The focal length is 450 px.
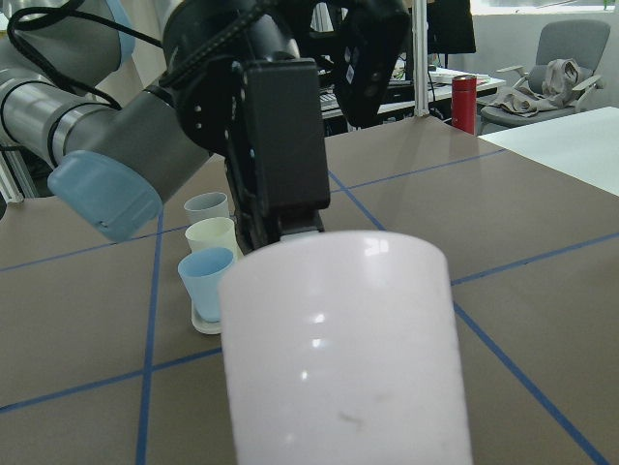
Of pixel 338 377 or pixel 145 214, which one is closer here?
pixel 338 377

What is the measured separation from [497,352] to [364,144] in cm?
81.4

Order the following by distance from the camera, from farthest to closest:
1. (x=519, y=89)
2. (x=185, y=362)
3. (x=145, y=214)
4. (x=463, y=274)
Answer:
(x=519, y=89) → (x=463, y=274) → (x=185, y=362) → (x=145, y=214)

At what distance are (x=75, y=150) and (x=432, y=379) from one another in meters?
0.346

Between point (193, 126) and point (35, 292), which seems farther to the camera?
point (35, 292)

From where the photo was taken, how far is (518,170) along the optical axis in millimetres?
932

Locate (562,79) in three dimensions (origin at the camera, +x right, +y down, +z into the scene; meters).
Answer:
(1.464, -0.878, 2.593)

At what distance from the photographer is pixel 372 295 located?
0.432 ft

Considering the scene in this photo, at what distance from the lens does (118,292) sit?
0.736m

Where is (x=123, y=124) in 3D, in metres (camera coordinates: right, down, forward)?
(-0.144, -0.082, 0.345)

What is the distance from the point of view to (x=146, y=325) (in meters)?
0.642

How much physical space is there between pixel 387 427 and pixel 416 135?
46.87 inches

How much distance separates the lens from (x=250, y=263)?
14.0 cm

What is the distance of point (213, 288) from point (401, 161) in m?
0.644

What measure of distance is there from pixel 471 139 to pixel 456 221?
44.0 cm

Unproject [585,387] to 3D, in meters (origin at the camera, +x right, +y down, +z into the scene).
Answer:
(0.276, 0.157, 0.447)

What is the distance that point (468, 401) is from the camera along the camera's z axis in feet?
1.485

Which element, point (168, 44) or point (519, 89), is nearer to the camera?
point (168, 44)

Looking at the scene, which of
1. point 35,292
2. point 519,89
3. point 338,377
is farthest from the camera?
point 519,89

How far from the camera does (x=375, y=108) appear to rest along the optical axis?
0.314 metres

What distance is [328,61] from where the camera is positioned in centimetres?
30.1

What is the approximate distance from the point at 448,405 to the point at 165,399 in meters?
0.456

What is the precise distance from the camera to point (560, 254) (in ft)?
2.142
